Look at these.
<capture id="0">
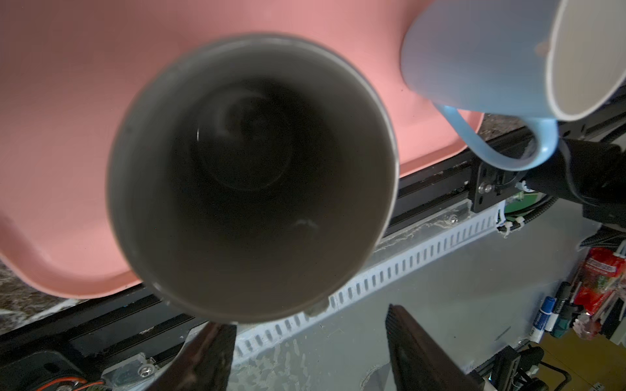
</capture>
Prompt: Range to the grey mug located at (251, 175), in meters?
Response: 0.164 m

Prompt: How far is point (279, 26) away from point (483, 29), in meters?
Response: 0.116 m

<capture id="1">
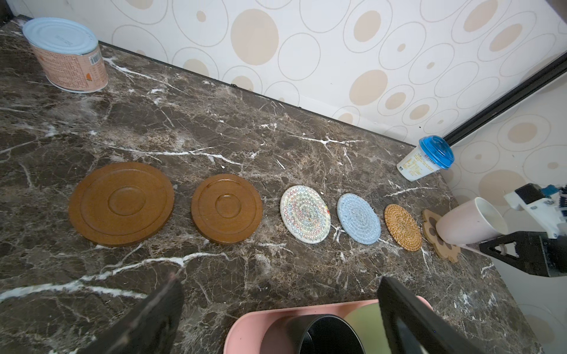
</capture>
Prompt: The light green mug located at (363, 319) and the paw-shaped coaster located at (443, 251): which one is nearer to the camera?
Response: the light green mug

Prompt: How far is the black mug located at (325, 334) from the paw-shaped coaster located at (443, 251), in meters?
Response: 0.422 m

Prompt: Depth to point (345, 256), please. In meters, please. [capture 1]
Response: 0.362 m

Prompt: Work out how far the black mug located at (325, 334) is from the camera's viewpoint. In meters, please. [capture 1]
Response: 0.229 m

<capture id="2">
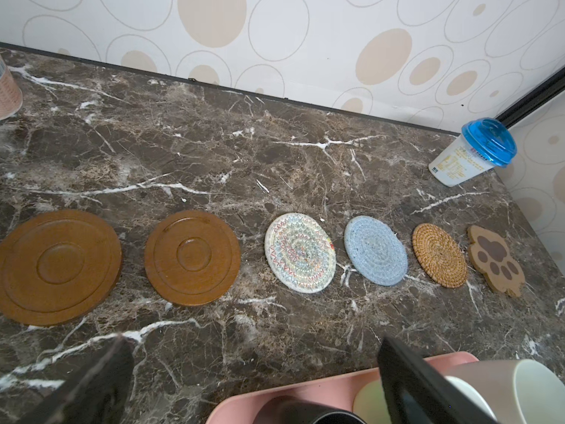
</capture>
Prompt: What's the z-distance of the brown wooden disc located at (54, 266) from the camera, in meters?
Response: 0.224 m

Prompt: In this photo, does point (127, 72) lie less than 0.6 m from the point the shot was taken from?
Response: yep

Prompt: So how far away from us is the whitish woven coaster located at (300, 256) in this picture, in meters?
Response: 0.342 m

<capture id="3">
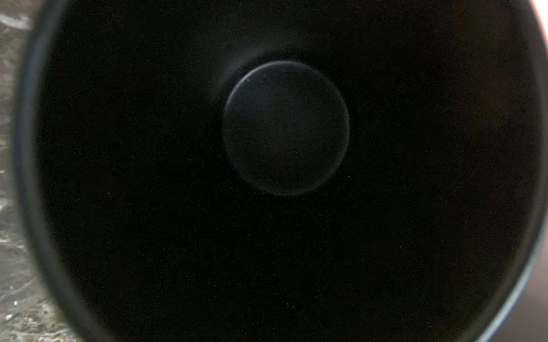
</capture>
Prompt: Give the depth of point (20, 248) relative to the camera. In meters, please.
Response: 0.159 m

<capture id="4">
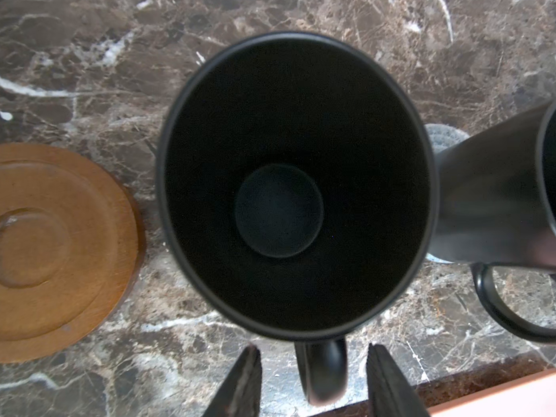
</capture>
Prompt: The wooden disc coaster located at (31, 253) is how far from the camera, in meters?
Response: 0.165 m

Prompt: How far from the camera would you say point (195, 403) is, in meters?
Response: 0.171 m

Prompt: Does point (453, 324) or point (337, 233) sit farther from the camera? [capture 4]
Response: point (453, 324)

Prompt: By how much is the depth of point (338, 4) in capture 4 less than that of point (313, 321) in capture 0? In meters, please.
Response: 0.043 m

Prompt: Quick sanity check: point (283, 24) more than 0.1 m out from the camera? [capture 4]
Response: yep

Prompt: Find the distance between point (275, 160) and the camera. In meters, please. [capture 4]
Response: 0.170 m

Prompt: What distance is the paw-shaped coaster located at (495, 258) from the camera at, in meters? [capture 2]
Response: 0.503 m

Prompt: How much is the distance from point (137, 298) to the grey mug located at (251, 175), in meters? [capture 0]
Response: 0.132 m

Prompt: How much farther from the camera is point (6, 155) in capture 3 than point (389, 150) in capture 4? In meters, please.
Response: 0.052 m

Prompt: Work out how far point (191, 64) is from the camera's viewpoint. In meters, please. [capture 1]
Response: 0.463 m

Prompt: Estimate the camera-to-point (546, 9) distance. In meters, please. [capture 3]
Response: 0.141 m

